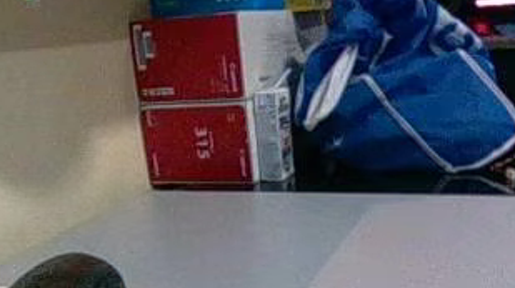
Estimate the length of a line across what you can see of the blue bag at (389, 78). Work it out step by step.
Real span ~ 22.5 cm
Edges: (304, 73), (497, 86)
Span in the image = sqrt((497 - 304)**2 + (86 - 73)**2) = 193 px
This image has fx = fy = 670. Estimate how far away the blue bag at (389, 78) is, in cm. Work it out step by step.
Distance from the camera = focal length * real span / span in the image = 670 * 22.5 / 193 = 78.1 cm
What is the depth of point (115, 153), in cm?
79.8
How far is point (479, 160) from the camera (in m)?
0.766
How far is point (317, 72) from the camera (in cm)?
80.1
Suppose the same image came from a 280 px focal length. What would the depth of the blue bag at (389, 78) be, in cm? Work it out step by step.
Distance from the camera = focal length * real span / span in the image = 280 * 22.5 / 193 = 32.6 cm
